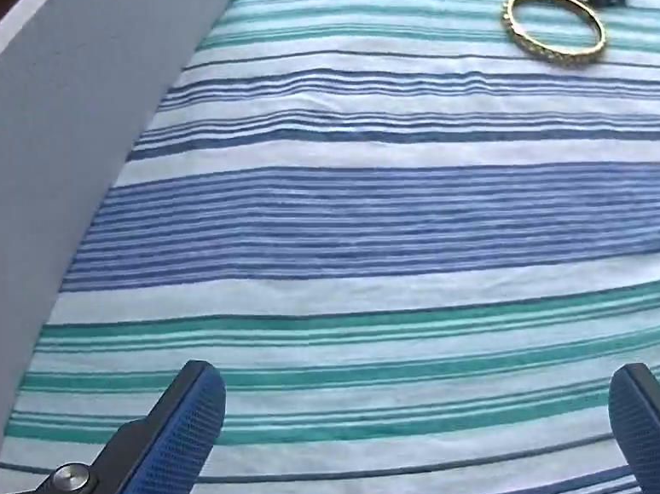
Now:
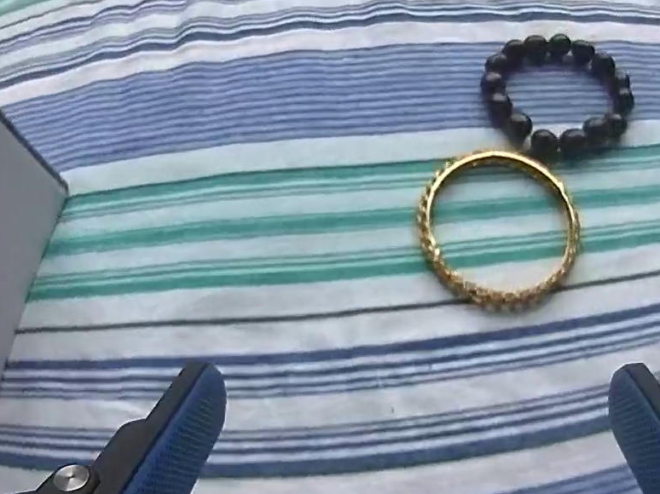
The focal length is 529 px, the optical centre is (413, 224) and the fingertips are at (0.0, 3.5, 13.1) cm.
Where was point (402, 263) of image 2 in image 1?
[495, 37]
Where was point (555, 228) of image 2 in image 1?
[590, 34]
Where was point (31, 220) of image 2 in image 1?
[211, 0]
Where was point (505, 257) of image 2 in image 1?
[561, 42]
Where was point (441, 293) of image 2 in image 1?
[522, 53]
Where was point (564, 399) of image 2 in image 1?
[613, 117]
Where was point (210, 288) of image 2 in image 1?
[363, 36]
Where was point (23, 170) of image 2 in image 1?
out of view
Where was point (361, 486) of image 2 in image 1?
[480, 149]
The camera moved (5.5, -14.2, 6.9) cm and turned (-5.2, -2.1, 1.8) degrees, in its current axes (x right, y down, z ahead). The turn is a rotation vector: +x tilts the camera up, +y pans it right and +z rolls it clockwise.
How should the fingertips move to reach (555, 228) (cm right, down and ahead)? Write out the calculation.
Same point in image 1: (590, 34)
Lens distortion: too large to triangulate
Depth ≈ 20.1 cm
Right of the camera = (x - centre x) · depth / focal length = (555 - 413) · 20.1 / 529 = 5.4 cm
Down from the camera = (y - centre y) · depth / focal length = (228 - 224) · 20.1 / 529 = 0.2 cm
From the fingertips = (right, down, depth) - fingertips = (5.4, 0.2, 20.1) - (0.0, 3.5, 13.1) = (5.4, -3.3, 7.0) cm
Between the fingers? no
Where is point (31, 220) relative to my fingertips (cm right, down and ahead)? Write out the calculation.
Same point in image 1: (211, 0)
Lens distortion: too large to triangulate
Depth ≈ 18.3 cm
Right of the camera ≈ -16.3 cm
Down from the camera ≈ -0.2 cm
From the fingertips = (right, down, depth) - fingertips = (-16.3, -0.2, 18.3) - (0.0, 3.5, 13.1) = (-16.3, -3.7, 5.2) cm
Between the fingers? no
